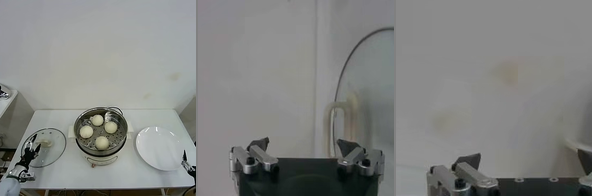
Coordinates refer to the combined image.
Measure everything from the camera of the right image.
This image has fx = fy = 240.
Prompt: Measure the straight-line distance from point (549, 162) to point (397, 60). (Unit: millimetres)
Response: 540 mm

Prompt: If I'm looking through this camera, how far away is point (397, 60)? (Unit: millimetres)
Response: 669 mm

Prompt: Estimate the camera's range to point (503, 101). (Unit: millimetres)
Response: 720 mm

Prompt: How far away from the viewer does point (540, 184) sit? (Unit: millimetres)
Response: 158 mm

Prompt: In this picture, how far from the camera is point (399, 81)? (Unit: millimetres)
Response: 673 mm

